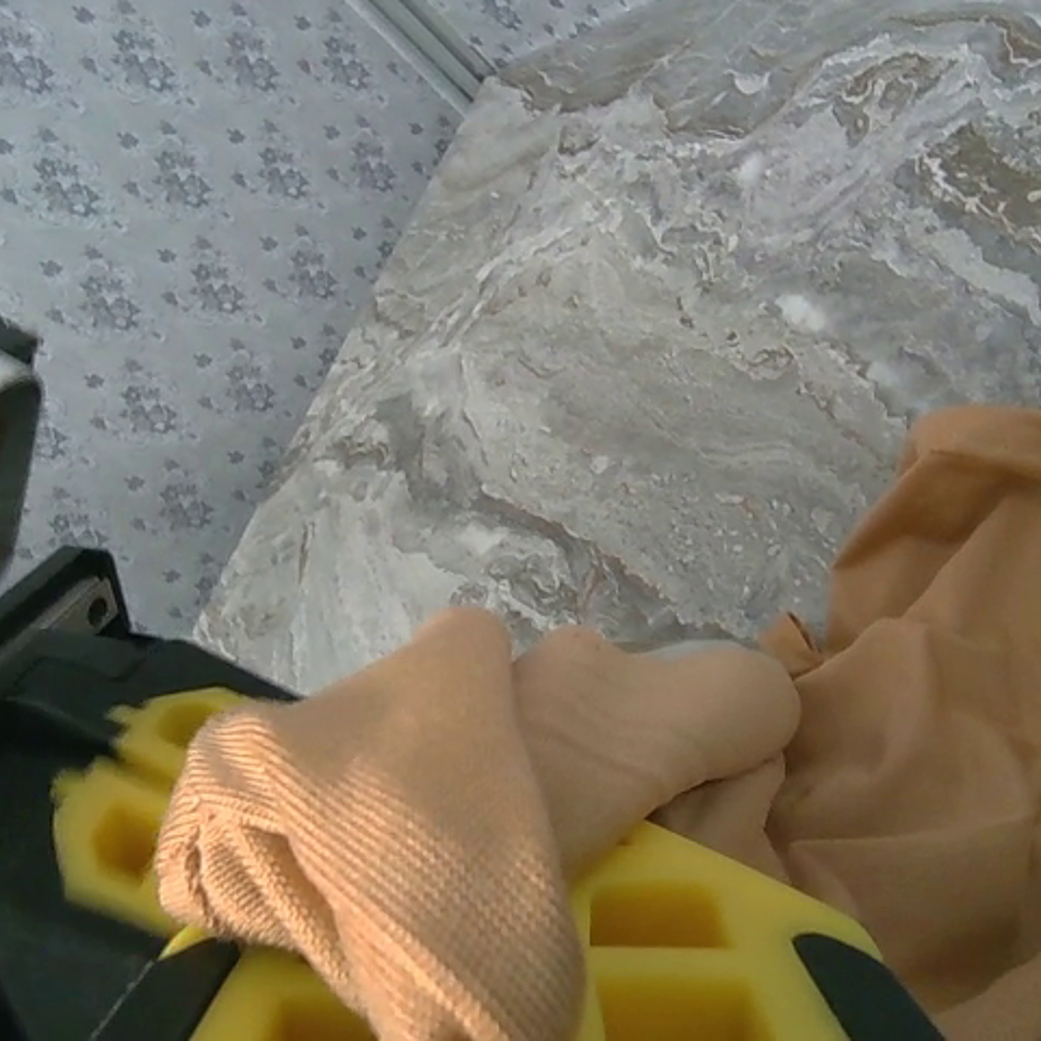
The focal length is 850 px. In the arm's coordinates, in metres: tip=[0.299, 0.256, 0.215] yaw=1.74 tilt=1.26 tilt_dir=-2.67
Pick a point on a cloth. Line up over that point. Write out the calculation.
Cloth: pixel (979, 786)
Going straight down, the gripper lands at: (1014, 1023)
Error right in the image ≈ 0.009 m (measured in the arm's xy plane; from this camera angle, the point appears left of the landing spot)
Error up in the image ≈ 0.052 m
Image right, in the arm's axes = (cos(yaw), sin(yaw)) = (cos(1.74), sin(1.74)) = (-0.168, 0.986)
Image up, in the arm's axes = (-sin(yaw), cos(yaw)) = (-0.986, -0.168)
Move = error right · image right + error up · image up = 0.009 · (-0.168, 0.986) + 0.052 · (-0.986, -0.168) = (-0.053, 0.000) m
Target = tip + move = (0.299, 0.256) + (-0.053, 0.000) = (0.246, 0.256) m
Length of the move = √((-0.053)² + 0.000²) = 0.053 m
Lined up before the move (within 0.02 m)? 0.053 ≥ 0.02, so no
